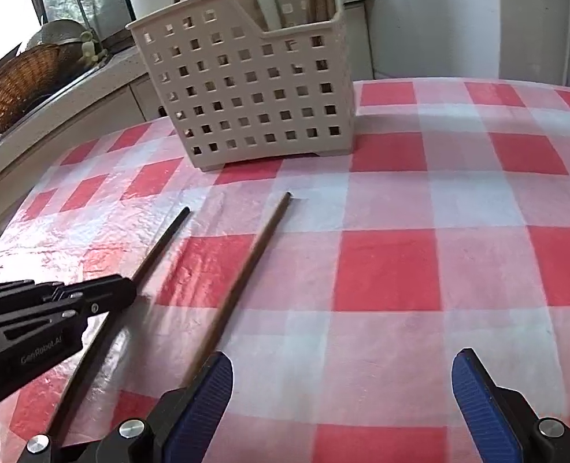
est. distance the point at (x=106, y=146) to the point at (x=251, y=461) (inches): 18.5
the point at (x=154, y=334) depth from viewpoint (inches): 7.8
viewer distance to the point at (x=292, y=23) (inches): 10.7
